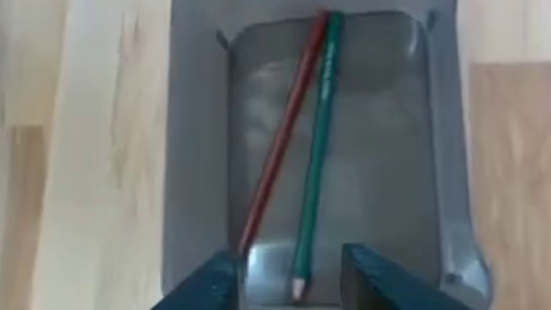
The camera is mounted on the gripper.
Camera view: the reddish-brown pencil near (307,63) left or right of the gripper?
right
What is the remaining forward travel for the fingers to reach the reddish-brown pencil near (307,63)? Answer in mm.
241
